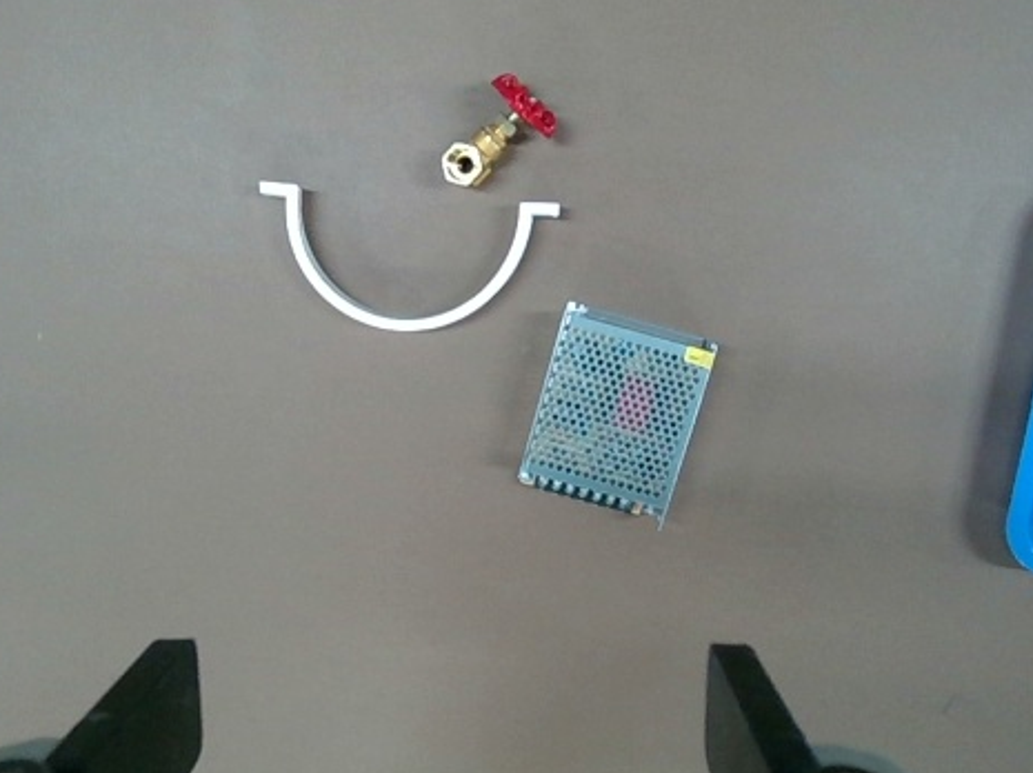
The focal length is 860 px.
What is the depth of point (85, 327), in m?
0.603
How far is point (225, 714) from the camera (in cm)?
64.0
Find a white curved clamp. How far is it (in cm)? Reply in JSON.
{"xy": [285, 189], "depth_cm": 56.5}
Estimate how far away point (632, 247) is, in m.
0.585
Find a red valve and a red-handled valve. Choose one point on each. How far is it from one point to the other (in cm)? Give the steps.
Red valve: pixel (527, 105), depth ~ 53.3 cm
Red-handled valve: pixel (467, 161), depth ~ 57.1 cm
Gap in the image plane ~ 4.6 cm
Depth gap = 57.1 - 53.3 = 3.8 cm
Distance = sqrt(gap in the image plane**2 + depth gap**2) = sqrt(4.6**2 + 3.8**2) = 6.0 cm
